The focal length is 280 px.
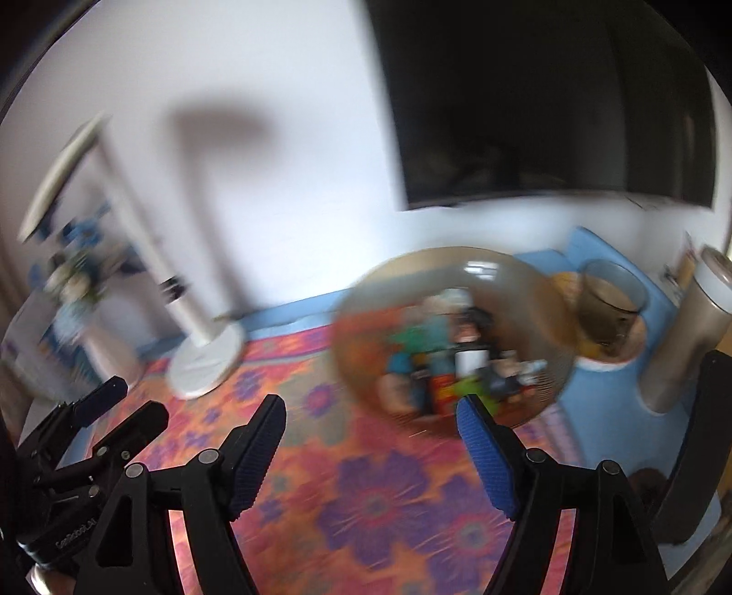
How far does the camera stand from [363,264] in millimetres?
464

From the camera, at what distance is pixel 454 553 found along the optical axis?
0.565 feet

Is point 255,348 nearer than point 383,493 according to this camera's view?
No

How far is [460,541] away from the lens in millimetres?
179

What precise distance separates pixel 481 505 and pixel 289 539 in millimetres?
183

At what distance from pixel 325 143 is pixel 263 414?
365 mm

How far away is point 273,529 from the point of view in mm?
214

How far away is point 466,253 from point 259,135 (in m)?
0.33

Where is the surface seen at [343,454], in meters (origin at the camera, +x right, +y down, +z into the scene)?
(-0.026, 0.134, 0.267)

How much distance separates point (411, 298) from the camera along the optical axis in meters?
0.39

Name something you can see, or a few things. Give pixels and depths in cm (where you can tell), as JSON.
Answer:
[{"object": "orange-and-purple flowered cloth", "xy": [380, 504], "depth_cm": 22.2}, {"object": "small coloured toys", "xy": [451, 362], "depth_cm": 29.9}, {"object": "brown ribbed glass bowl", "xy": [540, 293]}]

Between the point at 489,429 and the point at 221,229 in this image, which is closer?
the point at 489,429

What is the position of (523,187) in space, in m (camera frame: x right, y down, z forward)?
(0.195, -0.173, 0.287)

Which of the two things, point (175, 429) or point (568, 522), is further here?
point (175, 429)

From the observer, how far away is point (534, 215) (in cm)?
41.3

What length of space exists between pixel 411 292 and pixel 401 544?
30.9cm

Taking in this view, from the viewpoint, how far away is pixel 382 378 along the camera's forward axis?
30.8cm

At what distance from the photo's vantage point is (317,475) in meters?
0.26
